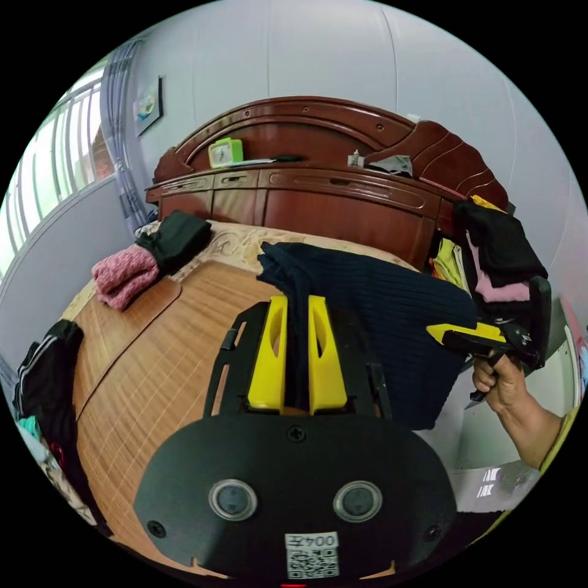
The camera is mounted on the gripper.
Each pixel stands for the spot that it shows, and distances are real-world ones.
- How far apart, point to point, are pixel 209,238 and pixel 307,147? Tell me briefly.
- Straight line: 714 millimetres.
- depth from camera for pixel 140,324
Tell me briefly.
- It's roughly 512 millimetres from the lens.
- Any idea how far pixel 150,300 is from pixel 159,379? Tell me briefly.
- Close to 397 millimetres.
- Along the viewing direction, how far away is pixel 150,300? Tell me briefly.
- It's roughly 604 millimetres from the lens.
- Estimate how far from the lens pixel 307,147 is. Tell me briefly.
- Maybe 666 millimetres.
